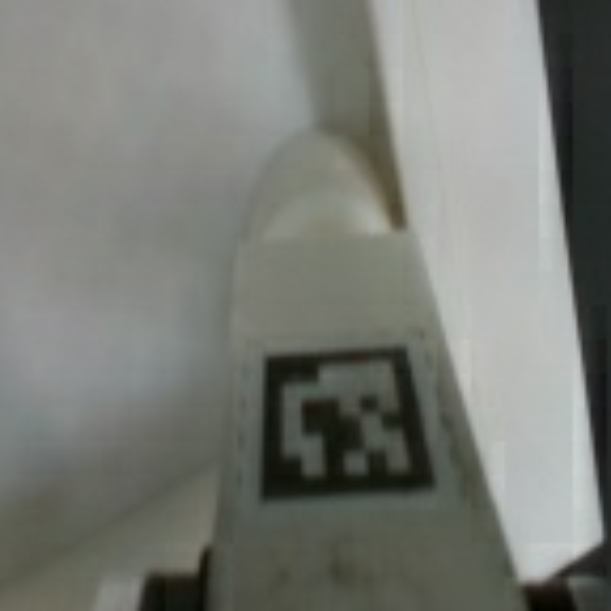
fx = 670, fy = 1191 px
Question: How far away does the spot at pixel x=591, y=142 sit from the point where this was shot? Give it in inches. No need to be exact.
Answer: 6

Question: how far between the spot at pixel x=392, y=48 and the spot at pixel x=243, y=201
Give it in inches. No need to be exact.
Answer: 2

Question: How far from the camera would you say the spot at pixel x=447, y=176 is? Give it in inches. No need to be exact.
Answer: 5

